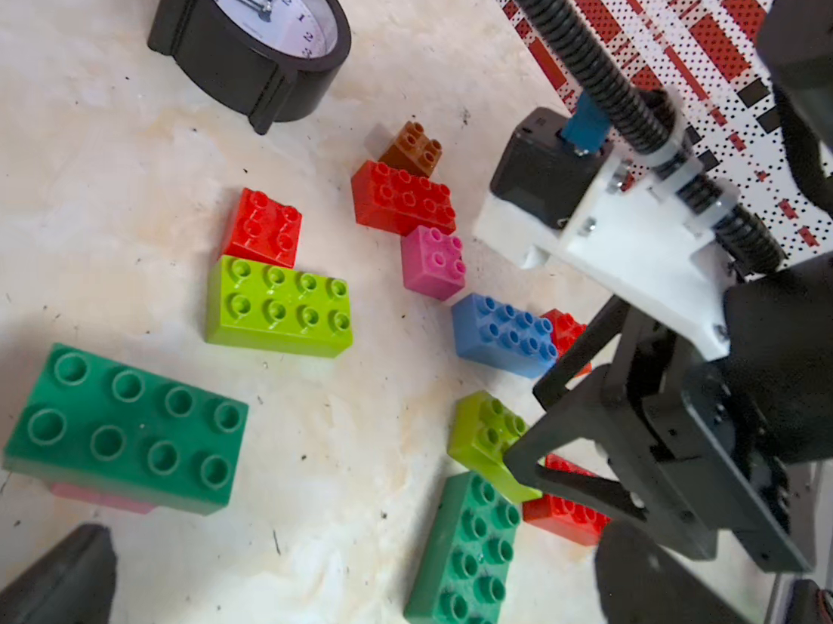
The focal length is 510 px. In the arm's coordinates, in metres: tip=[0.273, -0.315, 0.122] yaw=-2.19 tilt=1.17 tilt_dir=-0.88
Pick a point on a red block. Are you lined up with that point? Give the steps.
Red block: at (402, 201)
Spot straight below the gripper: (178, 599)
Gap right in the image: about 0.085 m
Gap up in the image: about 0.187 m
Image right, in the arm's axes = (cos(yaw), sin(yaw)) = (cos(-2.19), sin(-2.19)) = (-0.580, -0.814)
Image up, in the arm's axes = (-sin(yaw), cos(yaw)) = (0.814, -0.580)
Move = gap right * image right + gap up * image up = 0.085 * (-0.580, -0.814) + 0.187 * (0.814, -0.580) = (0.103, -0.178) m
Goal = tip + move = (0.273, -0.315) + (0.103, -0.178) = (0.376, -0.493) m
Length of the move = sqrt(0.103^2 + (-0.178)^2) = 0.206 m
Lined up (within 0.02 m)? 0.206 >= 0.02, so no
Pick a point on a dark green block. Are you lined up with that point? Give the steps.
Dark green block: at (125, 431)
Spot straight below the gripper: (178, 599)
Gap right in the image: about -0.036 m
Gap up in the image: about 0.036 m
Image right, in the arm's axes = (cos(yaw), sin(yaw)) = (cos(-2.19), sin(-2.19)) = (-0.580, -0.814)
Image up, in the arm's axes = (-sin(yaw), cos(yaw)) = (0.814, -0.580)
Move = gap right * image right + gap up * image up = -0.036 * (-0.580, -0.814) + 0.036 * (0.814, -0.580) = (0.050, 0.008) m
Goal = tip + move = (0.273, -0.315) + (0.050, 0.008) = (0.323, -0.307) m
Length of the move = sqrt(0.050^2 + 0.008^2) = 0.051 m
Lined up (within 0.02 m)? 0.051 >= 0.02, so no
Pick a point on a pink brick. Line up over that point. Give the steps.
Pink brick: at (432, 261)
Spot straight below the gripper: (178, 599)
Gap right in the image: about 0.104 m
Gap up in the image: about 0.155 m
Image right, in the arm's axes = (cos(yaw), sin(yaw)) = (cos(-2.19), sin(-2.19)) = (-0.580, -0.814)
Image up, in the arm's axes = (-sin(yaw), cos(yaw)) = (0.814, -0.580)
Move = gap right * image right + gap up * image up = 0.104 * (-0.580, -0.814) + 0.155 * (0.814, -0.580) = (0.066, -0.175) m
Goal = tip + move = (0.273, -0.315) + (0.066, -0.175) = (0.339, -0.490) m
Length of the move = sqrt(0.066^2 + (-0.175)^2) = 0.187 m
Already lined up (within 0.02 m)? 0.187 >= 0.02, so no
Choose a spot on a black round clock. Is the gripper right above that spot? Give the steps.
Black round clock: at (256, 66)
Spot straight below the gripper: (178, 599)
Gap right in the image: about -0.015 m (as if seen from straight overhead; perspective puts the point's pixel right of the landing spot)
Gap up in the image: about 0.220 m
Image right, in the arm's axes = (cos(yaw), sin(yaw)) = (cos(-2.19), sin(-2.19)) = (-0.580, -0.814)
Image up, in the arm's axes = (-sin(yaw), cos(yaw)) = (0.814, -0.580)
Move = gap right * image right + gap up * image up = -0.015 * (-0.580, -0.814) + 0.220 * (0.814, -0.580) = (0.188, -0.115) m
Goal = tip + move = (0.273, -0.315) + (0.188, -0.115) = (0.461, -0.430) m
Length of the move = sqrt(0.188^2 + (-0.115)^2) = 0.220 m
Lined up (within 0.02 m)? 0.220 >= 0.02, so no
